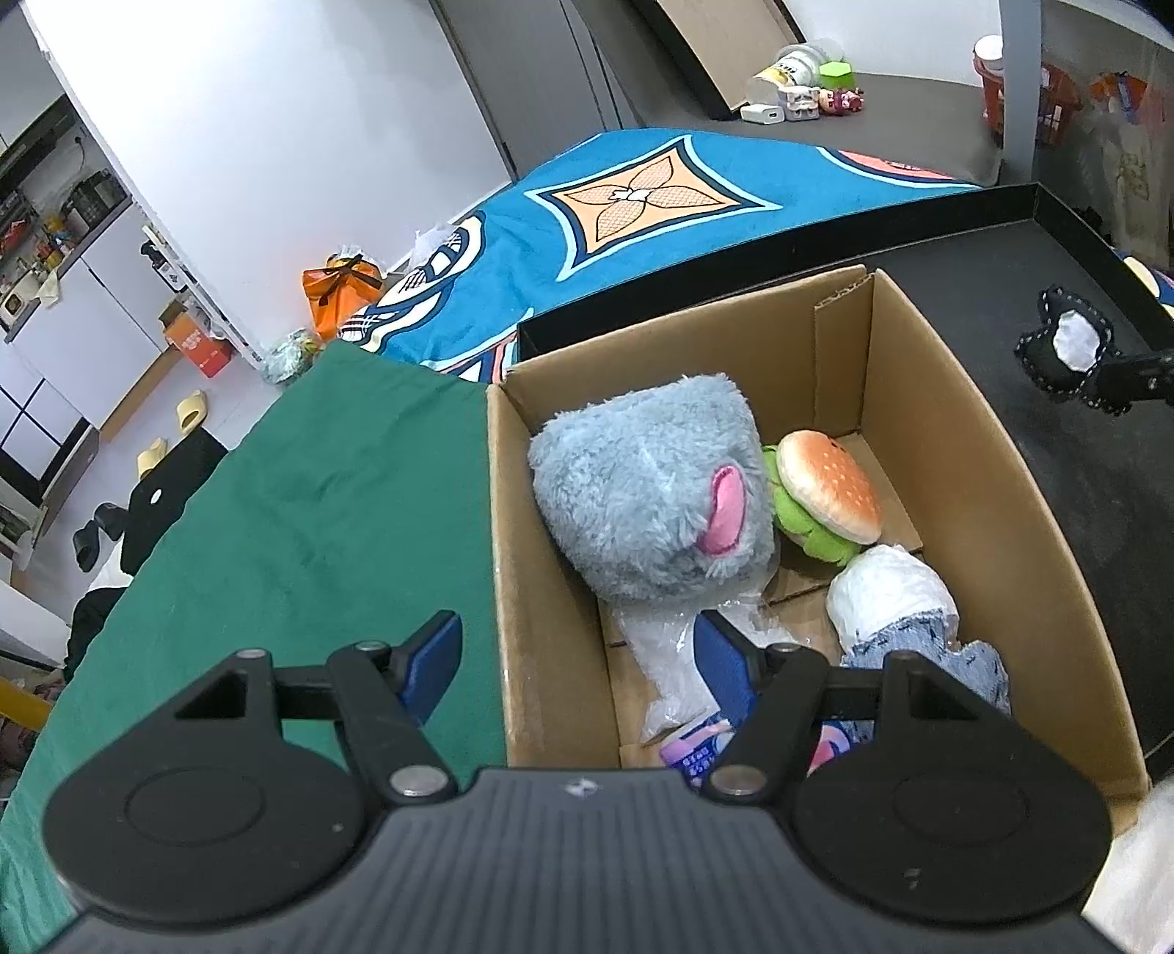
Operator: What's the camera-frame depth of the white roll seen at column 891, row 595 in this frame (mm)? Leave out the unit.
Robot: 163
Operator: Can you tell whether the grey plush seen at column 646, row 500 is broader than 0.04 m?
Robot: Yes.
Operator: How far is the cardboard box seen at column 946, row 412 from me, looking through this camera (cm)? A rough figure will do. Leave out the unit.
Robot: 15
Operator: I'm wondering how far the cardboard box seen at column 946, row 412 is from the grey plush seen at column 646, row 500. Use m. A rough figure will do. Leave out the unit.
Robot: 0.11
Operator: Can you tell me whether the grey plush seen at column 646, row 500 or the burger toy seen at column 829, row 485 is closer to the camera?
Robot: grey plush
